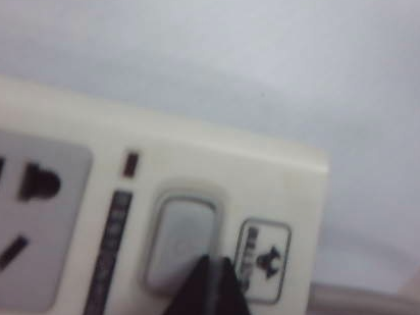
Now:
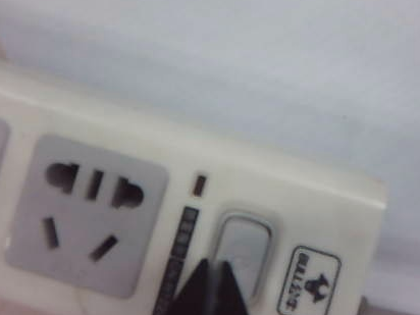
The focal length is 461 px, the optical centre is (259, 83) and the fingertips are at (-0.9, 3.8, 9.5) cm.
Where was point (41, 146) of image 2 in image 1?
out of view
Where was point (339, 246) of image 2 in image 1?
[289, 214]
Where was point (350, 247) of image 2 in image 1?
[299, 214]
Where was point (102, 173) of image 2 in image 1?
[3, 160]
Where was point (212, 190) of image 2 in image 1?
[147, 169]
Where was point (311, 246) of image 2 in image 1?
[260, 218]
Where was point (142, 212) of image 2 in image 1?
[59, 203]
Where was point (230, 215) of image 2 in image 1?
[170, 196]
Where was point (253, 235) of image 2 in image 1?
[196, 215]
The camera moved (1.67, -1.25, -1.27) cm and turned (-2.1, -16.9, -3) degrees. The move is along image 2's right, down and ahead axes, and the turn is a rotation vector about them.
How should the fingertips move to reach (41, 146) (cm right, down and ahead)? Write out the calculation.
Match in image 1: out of view, so can't triangulate
Estimated depth ≈ 11.5 cm
Right of the camera = (x - centre x) × depth / focal length = (41 - 259) × 11.5 / 461 = -5.4 cm
Down from the camera = (y - centre y) × depth / focal length = (146 - 83) × 11.5 / 461 = 1.6 cm
From the fingertips = (right, down, depth) - fingertips = (-5.4, 1.6, 11.5) - (-0.9, 3.8, 9.5) = (-4.5, -2.2, 2.0) cm
Between the fingers? no
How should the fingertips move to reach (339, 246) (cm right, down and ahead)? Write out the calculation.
Match in image 1: (289, 214)
Lens distortion: small
Without the rotation = (289, 214) rotated by (2.1, 16.9, 3) degrees = (424, 209)
Shift in x = 424 - 339 = 85 px
Pixels from centre = 424 - 259 = 165 px
Depth = (focal length × move right - pixels from centre × move ahead) / shift = (461 × 1.67 - 165 × (-1.27)) / 85 = (769.87 - (-209.55)) / 85 = 979.42 / 85 = 11.5 cm
Right of the camera = (x - centre x) × depth / focal length = (339 - 259) × 11.5 / 461 = 2.0 cm
Down from the camera = (y - centre y) × depth / focal length = (246 - 83) × 11.5 / 461 = 4.1 cm
From the fingertips = (right, down, depth) - fingertips = (2.0, 4.1, 11.5) - (-0.9, 3.8, 9.5) = (2.9, 0.3, 2.0) cm
Between the fingers? no
